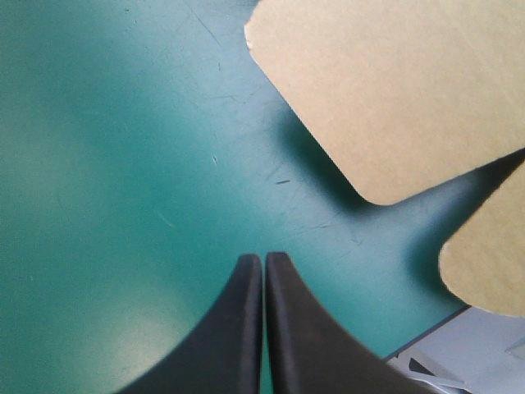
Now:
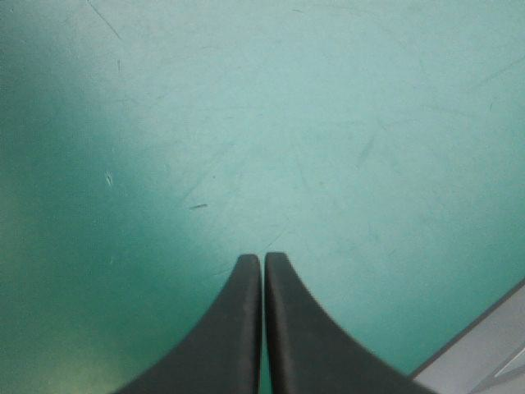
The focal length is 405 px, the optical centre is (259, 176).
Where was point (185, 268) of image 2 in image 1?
[273, 228]
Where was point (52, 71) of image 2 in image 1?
[169, 73]
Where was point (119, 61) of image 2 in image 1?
[219, 64]
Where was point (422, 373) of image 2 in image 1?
[457, 316]
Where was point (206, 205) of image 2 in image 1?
[289, 181]
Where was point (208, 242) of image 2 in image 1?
[290, 210]
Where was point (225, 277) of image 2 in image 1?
[303, 236]
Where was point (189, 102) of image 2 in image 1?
[274, 97]
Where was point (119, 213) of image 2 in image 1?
[223, 186]
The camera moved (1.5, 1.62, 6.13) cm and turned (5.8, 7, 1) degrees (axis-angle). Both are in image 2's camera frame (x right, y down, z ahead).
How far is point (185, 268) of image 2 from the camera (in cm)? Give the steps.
Match in image 1: (273, 228)
Lens distortion: small
Corrected for the turn = (273, 228) rotated by (-5.8, -7, -1) degrees = (224, 271)
Disparity in x = 224 − 185 = 39 px
Pixels from centre = 224 − 259 = -35 px
Depth = (focal length × move right − pixels from centre × move ahead) / disparity = (405 × 1.5 − (-35) × 6.13) / 39 = (607.5 − (-214.55)) / 39 = 822.05 / 39 = 21.1 cm
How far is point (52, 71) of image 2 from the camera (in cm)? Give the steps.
Match in image 1: (169, 73)
Lens distortion: small
Corrected for the turn = (169, 73) rotated by (-5.8, -7, -1) degrees = (116, 115)
Disparity in x = 116 − 52 = 64 px
Pixels from centre = 116 − 259 = -143 px
Depth = (focal length × move right − pixels from centre × move ahead) / disparity = (405 × 1.5 − (-143) × 6.13) / 64 = (607.5 − (-876.59)) / 64 = 1484.09 / 64 = 23.2 cm
